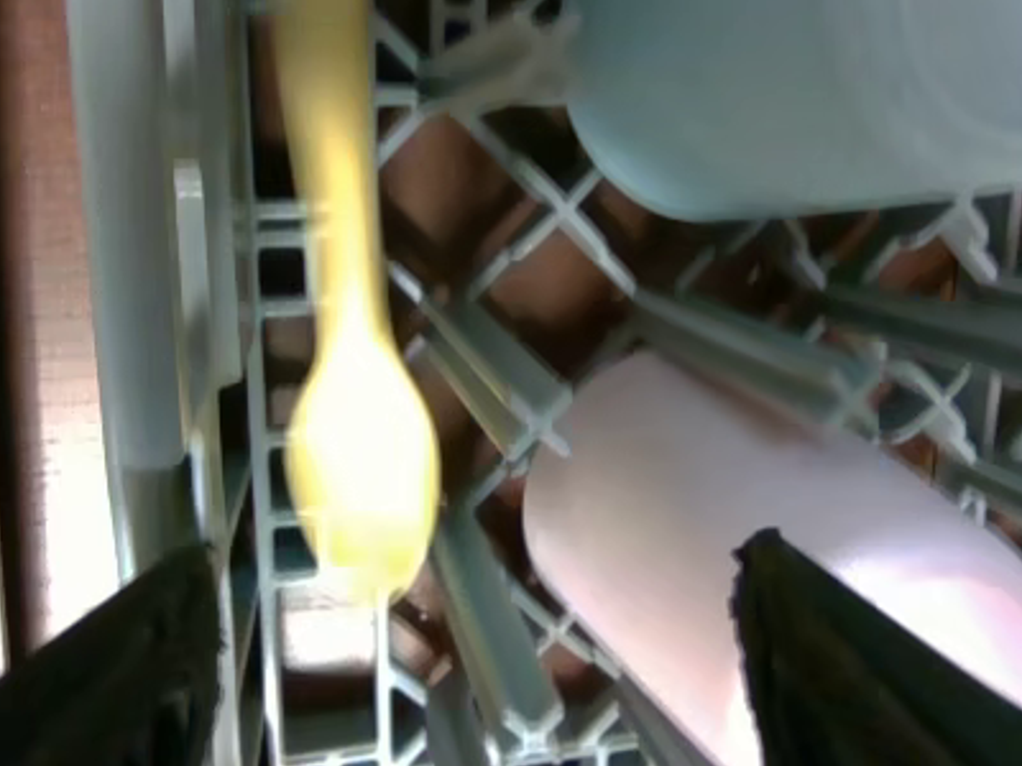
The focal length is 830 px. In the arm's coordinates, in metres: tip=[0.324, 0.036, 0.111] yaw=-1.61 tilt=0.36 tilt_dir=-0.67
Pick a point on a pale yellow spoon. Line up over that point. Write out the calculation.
Pale yellow spoon: pixel (364, 488)
Going straight down, the gripper lands at: (379, 415)
Error right in the image ≈ -0.004 m
Error up in the image ≈ -0.016 m
Image right, in the arm's axes = (cos(yaw), sin(yaw)) = (cos(-1.61), sin(-1.61)) = (-0.039, -0.999)
Image up, in the arm's axes = (-sin(yaw), cos(yaw)) = (0.999, -0.039)
Move = error right * image right + error up * image up = -0.004 * (-0.039, -0.999) + (-0.016) * (0.999, -0.039) = (-0.016, 0.005) m
Target = tip + move = (0.324, 0.036) + (-0.016, 0.005) = (0.308, 0.041) m
Length of the move = sqrt((-0.016)^2 + 0.005^2) = 0.017 m
Lined up to begin with (within 0.02 m)? 0.017 < 0.02, so yes
